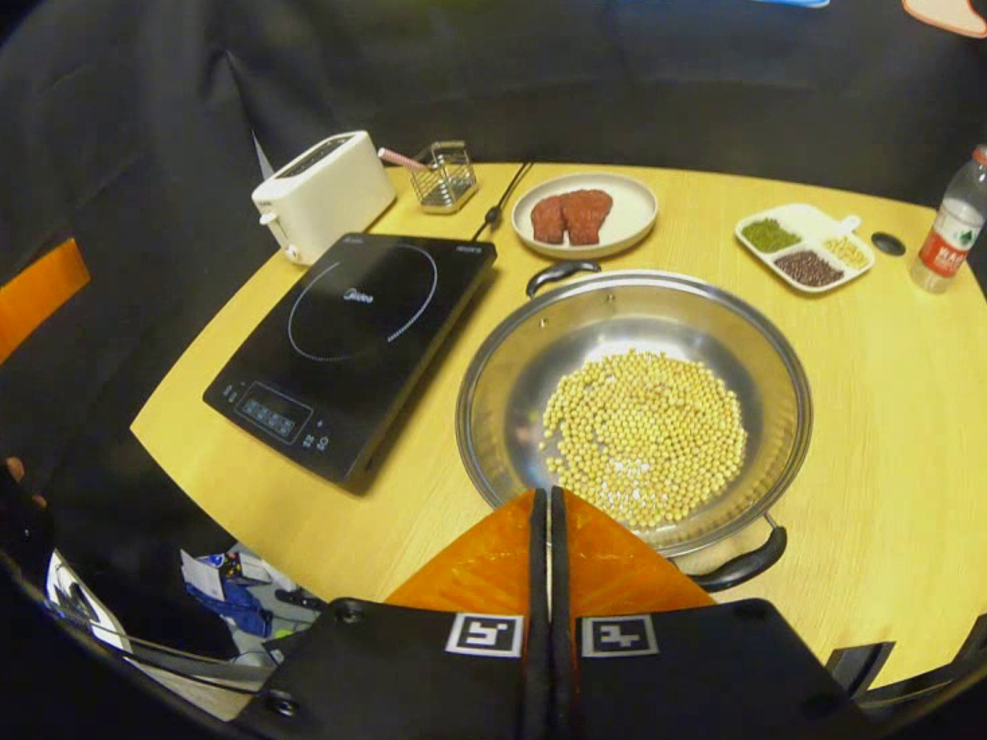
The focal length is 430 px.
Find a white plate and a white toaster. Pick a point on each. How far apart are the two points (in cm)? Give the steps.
White plate: at (629, 219), depth ≈ 58.1 cm
White toaster: at (324, 195), depth ≈ 57.1 cm
Gap across the image ≈ 45.8 cm
Depth gap = 58.1 - 57.1 = 1.0 cm
Straight-line distance = sqrt(gap across the image^2 + depth gap^2) = sqrt(45.8^2 + 1.0^2) = 45.8 cm
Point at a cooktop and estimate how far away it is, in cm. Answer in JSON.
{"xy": [312, 384], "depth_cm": 38.1}
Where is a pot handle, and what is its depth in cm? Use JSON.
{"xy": [557, 269], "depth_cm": 48.1}
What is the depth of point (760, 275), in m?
0.48
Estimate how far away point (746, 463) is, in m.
0.31
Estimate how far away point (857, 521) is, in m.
0.26
